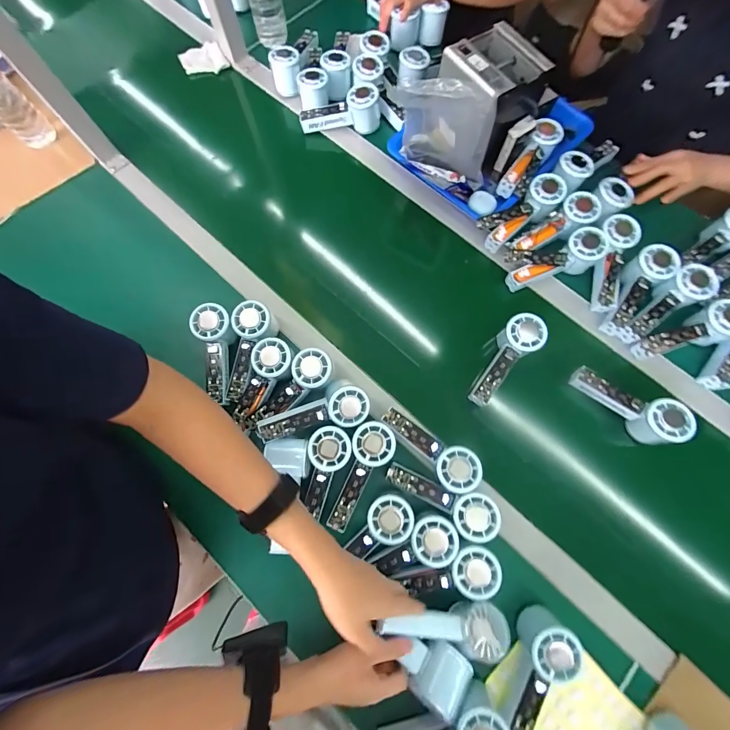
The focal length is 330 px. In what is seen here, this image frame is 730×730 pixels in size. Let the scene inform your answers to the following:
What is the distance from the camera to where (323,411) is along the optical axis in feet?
1.510

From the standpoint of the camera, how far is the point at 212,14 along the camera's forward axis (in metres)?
0.705

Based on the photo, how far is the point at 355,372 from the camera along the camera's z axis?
0.522 meters

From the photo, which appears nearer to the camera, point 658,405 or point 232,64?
point 658,405

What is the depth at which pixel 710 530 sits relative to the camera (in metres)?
1.269

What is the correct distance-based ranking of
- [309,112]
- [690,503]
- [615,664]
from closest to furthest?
[615,664] < [309,112] < [690,503]

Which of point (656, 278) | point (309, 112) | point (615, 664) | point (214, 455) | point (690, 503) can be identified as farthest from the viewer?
point (690, 503)

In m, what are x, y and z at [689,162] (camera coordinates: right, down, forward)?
(0.542, -0.338, 0.558)

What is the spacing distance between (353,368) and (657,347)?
45.9cm

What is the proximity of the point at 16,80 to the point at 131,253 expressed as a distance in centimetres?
35.4

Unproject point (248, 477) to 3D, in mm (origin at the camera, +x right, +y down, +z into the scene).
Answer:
(-106, 102, 304)

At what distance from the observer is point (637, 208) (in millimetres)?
586

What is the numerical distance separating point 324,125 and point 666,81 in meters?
0.676

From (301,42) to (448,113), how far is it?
36.9cm

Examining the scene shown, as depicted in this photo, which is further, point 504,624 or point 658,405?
point 658,405

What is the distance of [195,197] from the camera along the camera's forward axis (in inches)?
36.91

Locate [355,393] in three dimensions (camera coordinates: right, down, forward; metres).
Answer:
(-0.013, 0.039, 0.457)

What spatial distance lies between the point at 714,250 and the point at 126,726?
939 millimetres

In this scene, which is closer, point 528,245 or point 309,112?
point 528,245

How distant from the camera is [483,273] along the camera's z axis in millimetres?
666

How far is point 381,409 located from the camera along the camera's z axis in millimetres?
502

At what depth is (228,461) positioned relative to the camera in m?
0.298

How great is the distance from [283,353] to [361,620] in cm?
32.4
